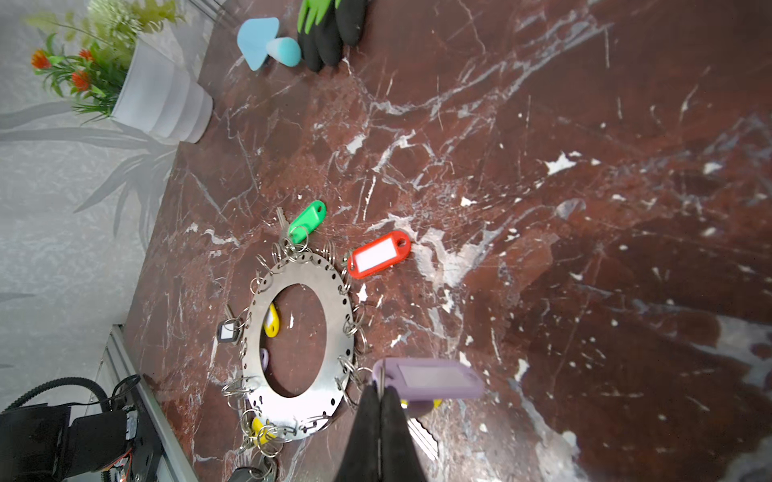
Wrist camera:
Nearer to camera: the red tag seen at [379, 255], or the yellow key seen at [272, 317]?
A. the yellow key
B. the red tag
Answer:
B
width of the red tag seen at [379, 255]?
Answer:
2.0 cm.
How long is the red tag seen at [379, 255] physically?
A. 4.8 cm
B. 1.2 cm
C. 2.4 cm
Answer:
A
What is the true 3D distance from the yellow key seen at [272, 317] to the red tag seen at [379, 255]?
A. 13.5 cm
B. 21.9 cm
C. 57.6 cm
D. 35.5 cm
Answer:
A
